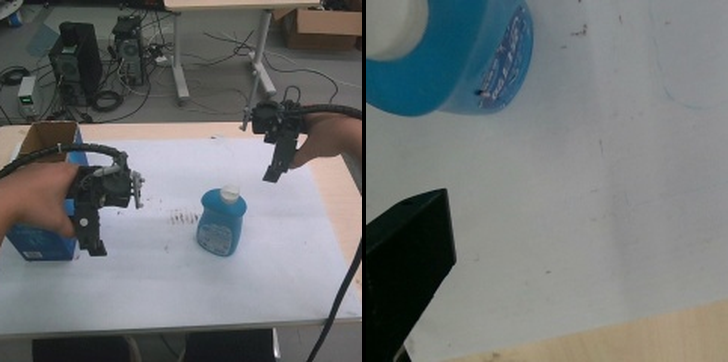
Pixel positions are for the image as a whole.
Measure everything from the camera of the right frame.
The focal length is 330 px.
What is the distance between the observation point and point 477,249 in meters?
0.318

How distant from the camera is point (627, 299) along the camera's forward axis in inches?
12.63

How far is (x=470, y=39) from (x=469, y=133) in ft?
0.564

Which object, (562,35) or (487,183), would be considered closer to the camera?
(562,35)

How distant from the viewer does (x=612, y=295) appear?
0.320m

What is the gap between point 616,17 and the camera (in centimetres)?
26.1

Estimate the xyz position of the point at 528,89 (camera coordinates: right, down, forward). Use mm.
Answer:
(-15, -77, 279)

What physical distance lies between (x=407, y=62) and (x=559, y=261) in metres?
0.240

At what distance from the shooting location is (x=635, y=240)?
12.04 inches

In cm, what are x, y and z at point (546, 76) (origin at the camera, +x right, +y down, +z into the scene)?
(0.0, -8.8, 27.6)

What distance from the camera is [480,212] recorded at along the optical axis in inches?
12.14

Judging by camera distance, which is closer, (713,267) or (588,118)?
(588,118)

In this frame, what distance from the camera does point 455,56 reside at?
0.122 metres

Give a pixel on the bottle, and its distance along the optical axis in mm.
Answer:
(439, 64), 119 mm

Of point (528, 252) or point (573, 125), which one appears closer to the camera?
point (573, 125)

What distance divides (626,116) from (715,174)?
0.099 meters

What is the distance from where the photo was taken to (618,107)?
10.94 inches

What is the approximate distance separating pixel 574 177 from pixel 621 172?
42 millimetres
